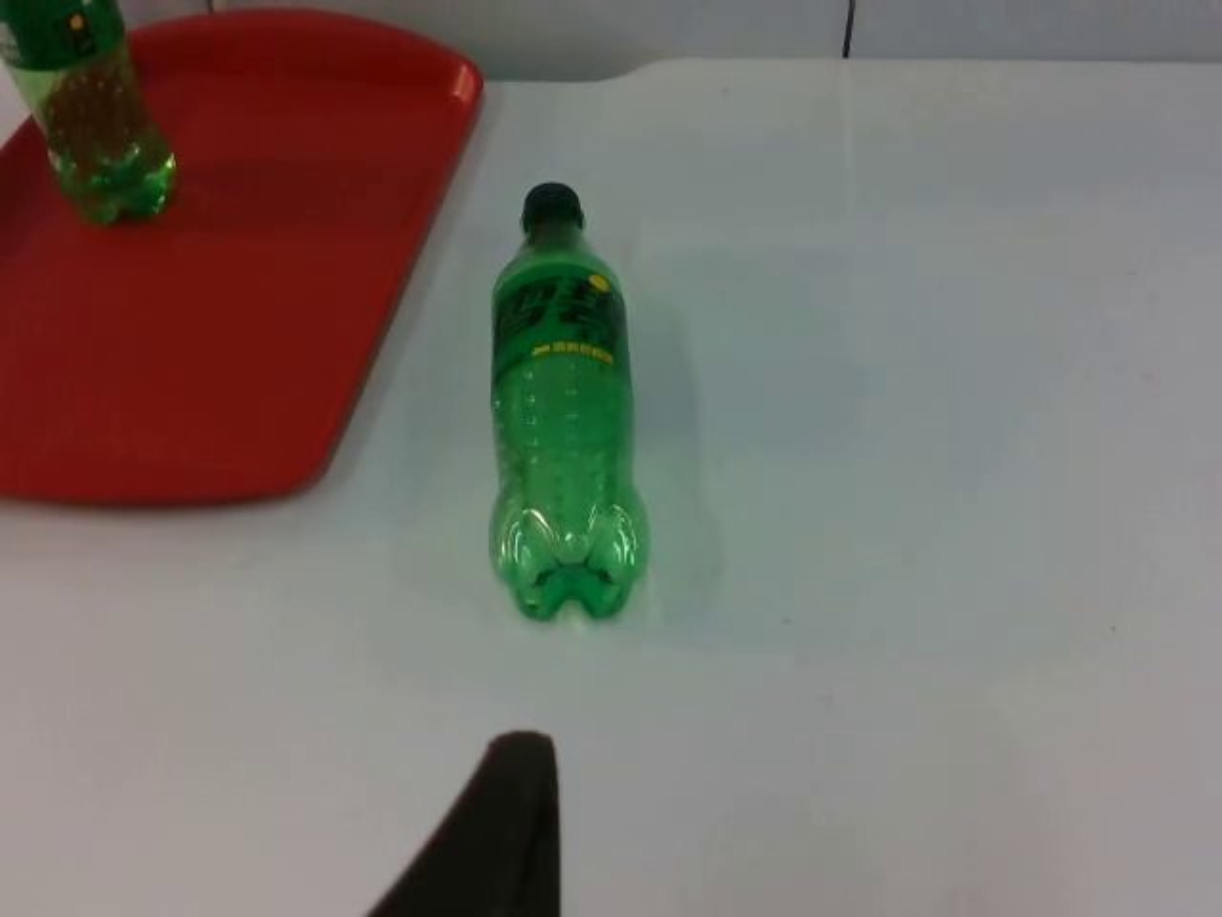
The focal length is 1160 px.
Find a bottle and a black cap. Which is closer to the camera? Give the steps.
Bottle: at (569, 539), depth ≈ 43.7 cm
Black cap: at (548, 201), depth ≈ 57.3 cm
Compare the depths: 43.7 < 57.3
Closer: bottle
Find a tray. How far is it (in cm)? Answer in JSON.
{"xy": [188, 352], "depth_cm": 56.6}
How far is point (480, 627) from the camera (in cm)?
46.2
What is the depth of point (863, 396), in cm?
54.0
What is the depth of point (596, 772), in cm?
42.0
